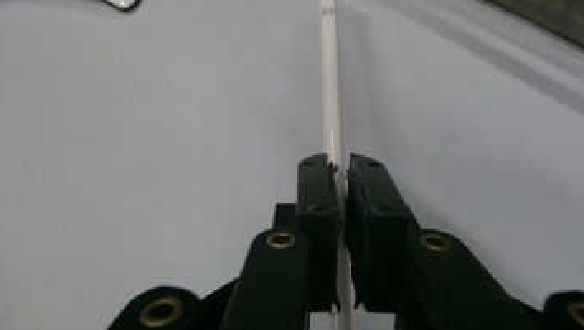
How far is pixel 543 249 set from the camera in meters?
0.127

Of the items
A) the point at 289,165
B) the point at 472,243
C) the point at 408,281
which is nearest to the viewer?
the point at 408,281

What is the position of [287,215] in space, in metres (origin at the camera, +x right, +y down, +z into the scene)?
(-0.001, 0.012, 0.086)

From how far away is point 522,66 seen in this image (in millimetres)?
159

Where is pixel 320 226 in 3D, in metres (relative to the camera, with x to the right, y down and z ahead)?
(0.006, 0.013, 0.075)

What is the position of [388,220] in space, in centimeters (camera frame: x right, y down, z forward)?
(2.0, 1.1, 7.3)

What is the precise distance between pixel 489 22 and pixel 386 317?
0.149 metres

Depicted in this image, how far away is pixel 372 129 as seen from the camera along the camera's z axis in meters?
0.156

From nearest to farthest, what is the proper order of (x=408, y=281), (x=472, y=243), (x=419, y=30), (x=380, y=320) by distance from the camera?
(x=408, y=281) → (x=380, y=320) → (x=472, y=243) → (x=419, y=30)

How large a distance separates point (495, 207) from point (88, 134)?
184 mm

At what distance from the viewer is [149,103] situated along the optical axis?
0.586 feet

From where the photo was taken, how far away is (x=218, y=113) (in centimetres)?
17.1

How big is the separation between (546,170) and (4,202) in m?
0.234

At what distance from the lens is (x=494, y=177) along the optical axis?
0.140 metres

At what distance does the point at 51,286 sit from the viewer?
0.146 m

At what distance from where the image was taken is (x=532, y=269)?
0.125m

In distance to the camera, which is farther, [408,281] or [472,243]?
[472,243]

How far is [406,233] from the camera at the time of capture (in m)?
0.073

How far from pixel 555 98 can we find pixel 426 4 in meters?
0.077

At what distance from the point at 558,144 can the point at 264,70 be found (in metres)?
0.133

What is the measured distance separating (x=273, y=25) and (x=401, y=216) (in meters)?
0.148

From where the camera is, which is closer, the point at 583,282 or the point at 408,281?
the point at 408,281

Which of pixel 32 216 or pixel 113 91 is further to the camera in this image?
pixel 113 91
